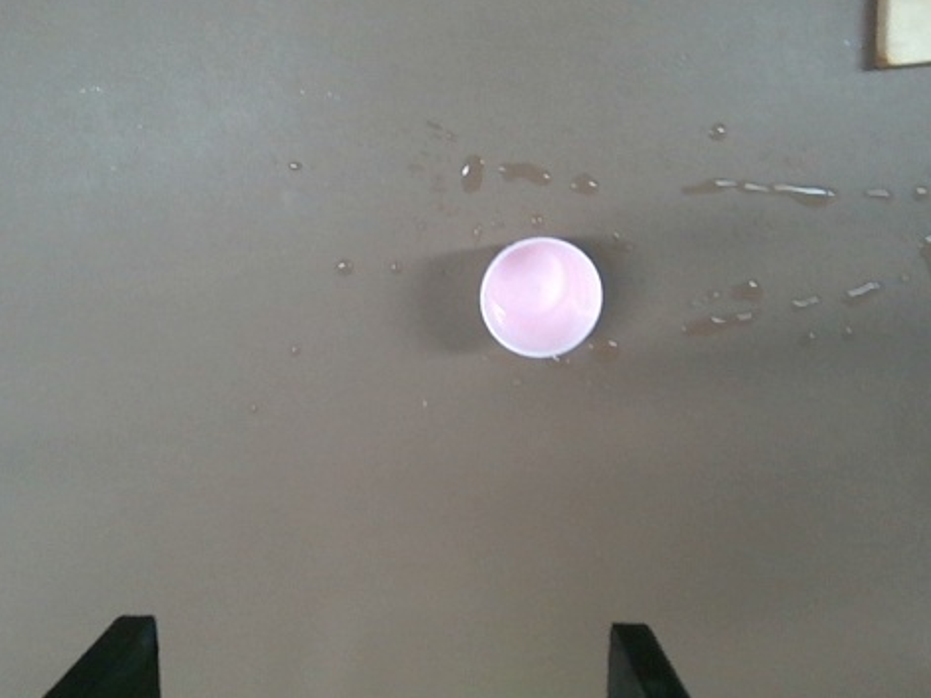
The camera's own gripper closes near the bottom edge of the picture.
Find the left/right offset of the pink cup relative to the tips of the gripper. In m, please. Right 0.082 metres
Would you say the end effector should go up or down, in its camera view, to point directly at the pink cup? Up
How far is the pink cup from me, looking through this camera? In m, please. Approximately 0.507 metres
